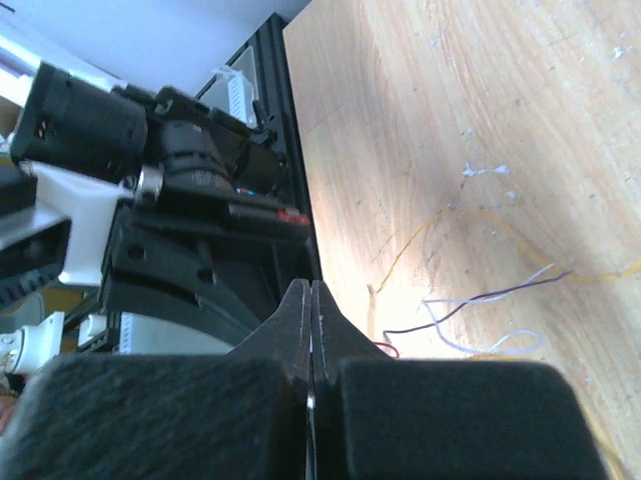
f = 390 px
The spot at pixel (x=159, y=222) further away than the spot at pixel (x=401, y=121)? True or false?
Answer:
False
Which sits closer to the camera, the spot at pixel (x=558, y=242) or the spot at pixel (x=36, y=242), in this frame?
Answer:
The spot at pixel (x=36, y=242)
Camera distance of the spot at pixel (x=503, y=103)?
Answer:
About 13.4 in
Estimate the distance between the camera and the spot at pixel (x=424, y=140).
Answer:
About 15.3 in
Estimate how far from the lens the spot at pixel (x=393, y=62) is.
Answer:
About 17.5 in
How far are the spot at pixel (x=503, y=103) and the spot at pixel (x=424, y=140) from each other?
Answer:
About 3.0 in
